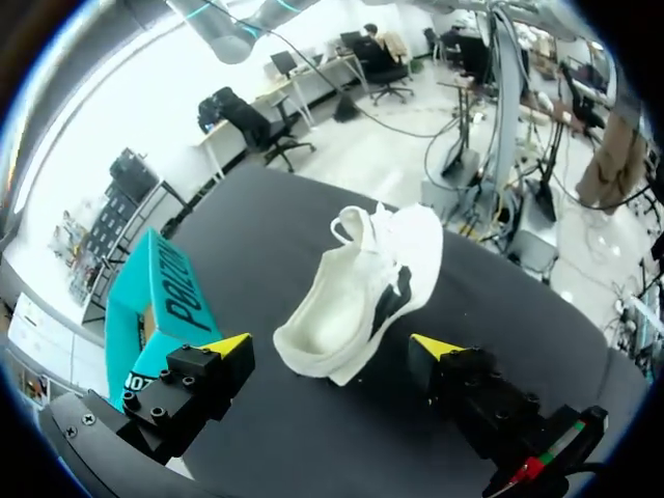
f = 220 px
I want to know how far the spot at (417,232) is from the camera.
roughly 27.3 centimetres

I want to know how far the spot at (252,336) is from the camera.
roughly 34.4 centimetres

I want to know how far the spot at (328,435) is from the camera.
roughly 21.9 centimetres

